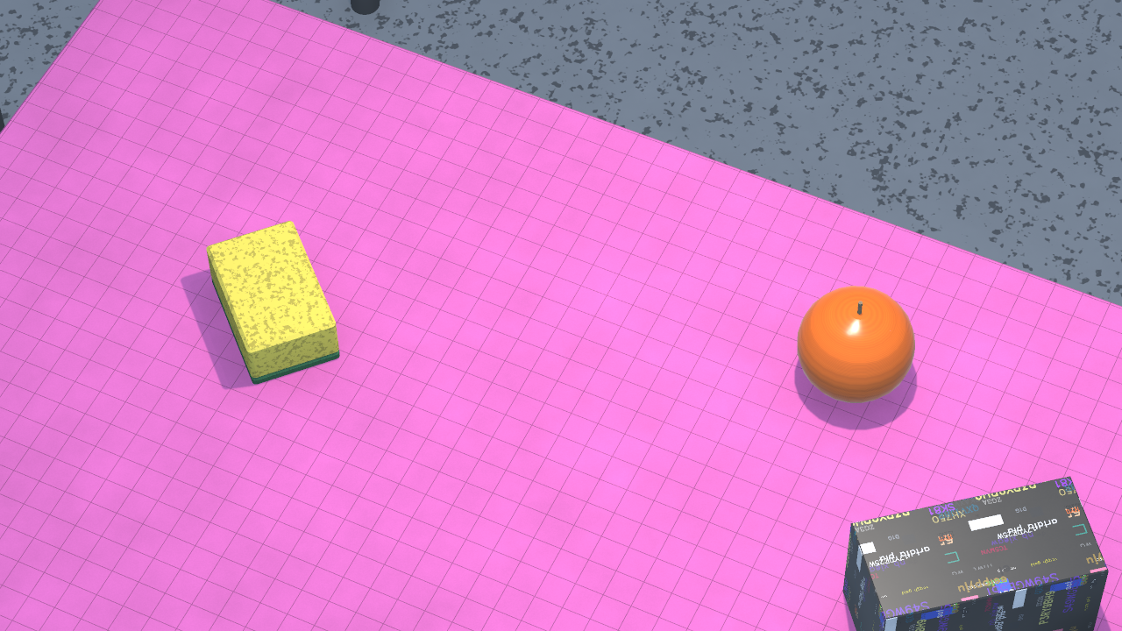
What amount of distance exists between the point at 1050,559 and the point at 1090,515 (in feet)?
0.373

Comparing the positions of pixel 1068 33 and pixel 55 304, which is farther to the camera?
pixel 1068 33

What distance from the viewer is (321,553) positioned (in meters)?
1.789

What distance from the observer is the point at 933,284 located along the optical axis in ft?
6.221

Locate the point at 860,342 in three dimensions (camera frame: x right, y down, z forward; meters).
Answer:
(0.176, 0.016, 1.797)

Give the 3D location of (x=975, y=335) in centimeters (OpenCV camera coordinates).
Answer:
(25.3, 1.2, 187.3)

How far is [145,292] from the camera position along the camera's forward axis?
1.901 metres

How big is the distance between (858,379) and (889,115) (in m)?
1.107

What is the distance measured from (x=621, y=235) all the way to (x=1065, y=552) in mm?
378

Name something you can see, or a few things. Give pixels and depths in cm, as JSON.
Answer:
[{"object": "sponge", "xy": [273, 302], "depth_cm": 185.0}]

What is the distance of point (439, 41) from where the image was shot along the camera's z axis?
2.939 meters

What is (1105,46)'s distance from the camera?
2.923 metres

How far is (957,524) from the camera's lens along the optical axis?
67.14 inches

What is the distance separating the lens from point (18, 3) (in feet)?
9.763

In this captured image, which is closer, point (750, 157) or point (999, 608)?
point (999, 608)

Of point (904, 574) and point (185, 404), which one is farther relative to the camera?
point (185, 404)

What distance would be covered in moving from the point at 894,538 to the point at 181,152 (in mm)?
553

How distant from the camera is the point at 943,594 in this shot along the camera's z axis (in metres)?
1.679
